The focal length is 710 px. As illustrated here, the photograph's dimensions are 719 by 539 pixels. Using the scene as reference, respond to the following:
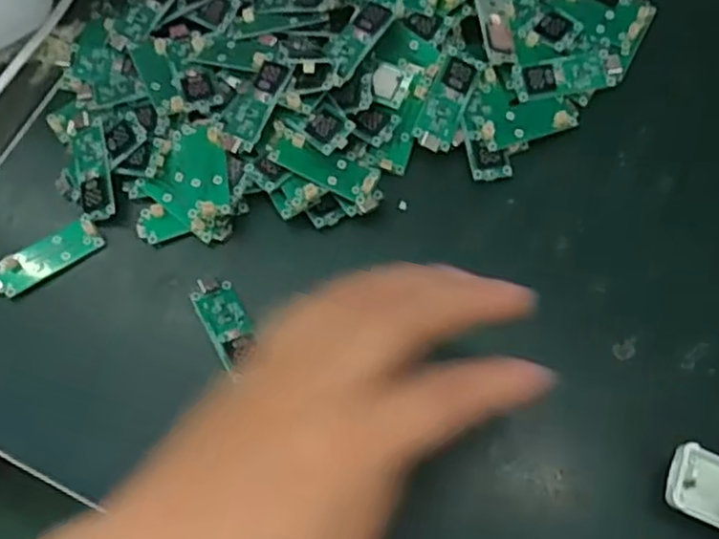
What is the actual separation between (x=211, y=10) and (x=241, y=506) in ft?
0.836

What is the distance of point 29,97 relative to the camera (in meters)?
0.371

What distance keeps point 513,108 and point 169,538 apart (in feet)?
0.777

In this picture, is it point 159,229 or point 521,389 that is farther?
point 159,229

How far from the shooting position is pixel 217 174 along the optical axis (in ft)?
1.081

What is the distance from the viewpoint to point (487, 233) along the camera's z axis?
329 millimetres

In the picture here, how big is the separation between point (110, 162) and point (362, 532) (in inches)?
8.39

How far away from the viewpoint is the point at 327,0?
34.9 centimetres

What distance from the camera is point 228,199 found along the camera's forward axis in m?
0.325

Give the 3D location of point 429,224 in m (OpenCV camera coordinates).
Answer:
(0.033, -0.021, 0.332)

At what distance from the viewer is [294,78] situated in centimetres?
32.7

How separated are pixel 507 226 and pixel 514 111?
0.056m

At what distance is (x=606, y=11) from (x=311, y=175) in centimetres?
17.3

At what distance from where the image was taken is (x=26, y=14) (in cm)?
37.3

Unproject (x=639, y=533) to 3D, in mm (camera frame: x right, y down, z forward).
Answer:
(117, 110, 291)

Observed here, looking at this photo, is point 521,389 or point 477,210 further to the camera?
point 477,210

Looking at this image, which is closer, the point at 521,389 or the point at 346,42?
the point at 521,389

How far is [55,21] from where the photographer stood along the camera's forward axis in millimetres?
384

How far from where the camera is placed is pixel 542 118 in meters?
0.335

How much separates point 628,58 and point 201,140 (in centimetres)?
21.1

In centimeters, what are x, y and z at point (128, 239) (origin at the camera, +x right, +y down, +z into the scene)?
(-10.8, -1.4, 34.0)
